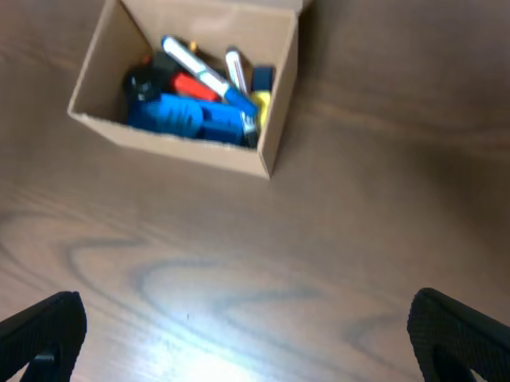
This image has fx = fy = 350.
Judging by the camera image, is 'the gripper is not to the right of the blue-capped marker located at column 193, row 64' false or true?
A) false
B) true
A)
In the camera's view, which way, left or right, should the blue-capped marker located at column 193, row 64 be pushed to move it toward the gripper?
A) right
B) left
A)
